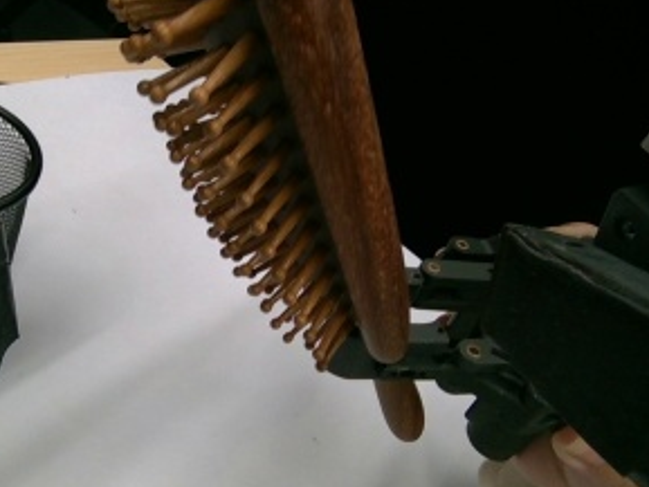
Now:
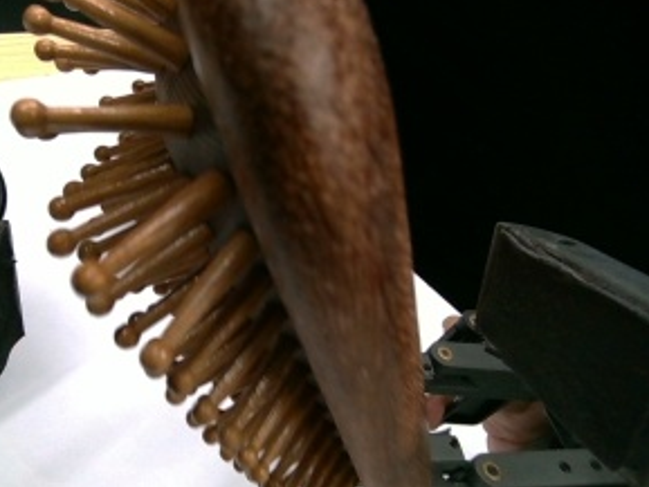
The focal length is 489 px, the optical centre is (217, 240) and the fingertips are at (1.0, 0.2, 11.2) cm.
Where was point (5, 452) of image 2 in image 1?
[38, 400]
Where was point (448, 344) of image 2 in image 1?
[437, 260]
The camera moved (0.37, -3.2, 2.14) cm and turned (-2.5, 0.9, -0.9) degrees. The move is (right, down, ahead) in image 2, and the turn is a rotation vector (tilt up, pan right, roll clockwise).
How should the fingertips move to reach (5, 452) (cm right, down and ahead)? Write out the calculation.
Match in image 1: (38, 400)
Lens distortion: small
With the camera's turn undone = (38, 400) rotated by (2.5, -0.9, 0.9) degrees = (29, 375)
Shift in y = 375 − 452 = -77 px
Pixels from centre = 375 − 240 = 135 px
Depth = (focal length × move down − pixels from centre × move ahead) ÷ shift = (489 × (-3.2) − 135 × 2.14) ÷ (-77) = (-1564.8 − 288.9) ÷ (-77) = -1853.7 ÷ (-77) = 24.1 cm
Right of the camera = (x − centre x) × depth ÷ focal length = (5 − 217) × 24.1 ÷ 489 = -10.4 cm
Down from the camera = (y − centre y) × depth ÷ focal length = (452 − 240) × 24.1 ÷ 489 = 10.4 cm
Offset = (right, down, depth) − fingertips = (-10.4, 10.4, 24.1) − (1.0, 0.2, 11.2) = (-11.4, 10.2, 12.9) cm
Between the fingers? no
